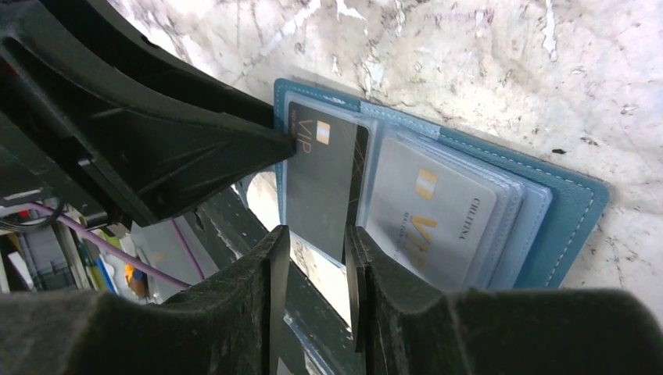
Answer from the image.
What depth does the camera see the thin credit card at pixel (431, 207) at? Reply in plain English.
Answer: Roughly 132 mm from the viewpoint.
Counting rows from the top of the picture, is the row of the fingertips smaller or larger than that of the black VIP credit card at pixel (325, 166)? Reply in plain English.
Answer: The row number is larger for the fingertips.
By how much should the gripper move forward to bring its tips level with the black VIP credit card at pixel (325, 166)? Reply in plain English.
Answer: Something like 42 mm.
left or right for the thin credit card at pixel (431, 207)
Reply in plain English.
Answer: I'd say right.
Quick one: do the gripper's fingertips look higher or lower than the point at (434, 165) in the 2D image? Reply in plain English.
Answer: The gripper's fingertips are lower in the 2D image.
